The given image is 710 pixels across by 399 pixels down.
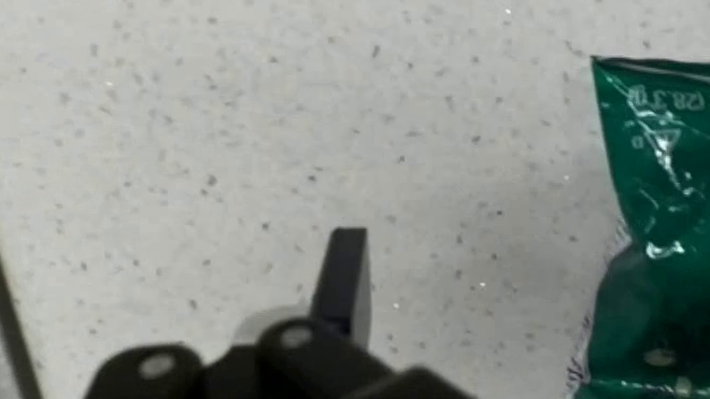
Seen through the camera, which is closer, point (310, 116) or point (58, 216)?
point (310, 116)

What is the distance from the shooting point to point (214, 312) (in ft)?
0.85

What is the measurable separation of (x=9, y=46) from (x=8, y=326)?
9.1 centimetres

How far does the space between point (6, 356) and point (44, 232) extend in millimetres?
45

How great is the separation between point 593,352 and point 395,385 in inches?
5.46

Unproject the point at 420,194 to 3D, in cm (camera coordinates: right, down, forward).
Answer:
(2.0, -0.2, 23.9)

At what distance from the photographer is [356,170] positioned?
0.24 meters

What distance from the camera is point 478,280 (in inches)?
9.58

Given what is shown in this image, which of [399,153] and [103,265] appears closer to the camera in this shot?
[399,153]

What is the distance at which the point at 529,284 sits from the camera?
0.24 m

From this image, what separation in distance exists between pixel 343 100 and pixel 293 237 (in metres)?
0.05

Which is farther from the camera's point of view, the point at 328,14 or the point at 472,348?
the point at 472,348

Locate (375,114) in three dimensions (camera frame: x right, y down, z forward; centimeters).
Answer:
(0.7, -2.5, 23.4)

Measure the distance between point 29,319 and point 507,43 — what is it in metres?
0.18

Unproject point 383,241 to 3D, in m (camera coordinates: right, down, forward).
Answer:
(0.009, 0.013, 0.245)

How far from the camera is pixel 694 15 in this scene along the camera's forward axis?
0.21 m

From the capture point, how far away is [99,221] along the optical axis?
0.26 metres

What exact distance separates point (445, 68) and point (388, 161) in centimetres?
3.3

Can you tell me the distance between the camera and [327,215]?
245 millimetres

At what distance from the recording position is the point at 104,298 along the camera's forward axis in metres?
0.26

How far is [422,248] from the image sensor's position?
0.798ft
